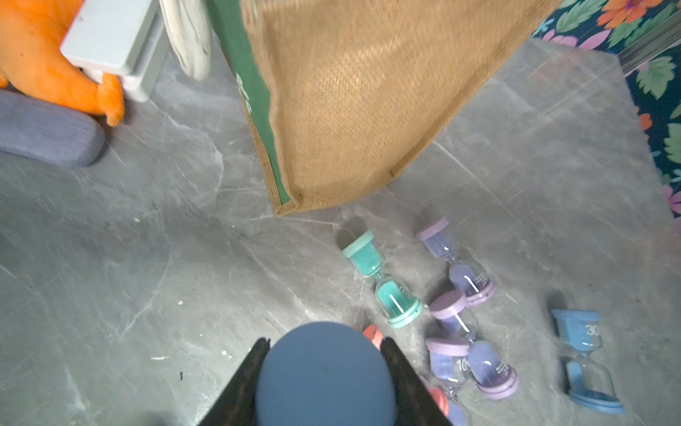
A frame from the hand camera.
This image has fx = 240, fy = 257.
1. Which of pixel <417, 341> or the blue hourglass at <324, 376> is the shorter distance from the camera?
blue hourglass at <324, 376>
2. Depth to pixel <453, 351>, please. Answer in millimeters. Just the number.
257
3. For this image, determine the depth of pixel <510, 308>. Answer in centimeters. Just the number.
31.6
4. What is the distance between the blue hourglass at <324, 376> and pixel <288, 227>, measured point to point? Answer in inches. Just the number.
9.2
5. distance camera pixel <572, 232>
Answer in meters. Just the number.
0.360
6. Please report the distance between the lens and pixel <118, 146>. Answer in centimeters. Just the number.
29.3
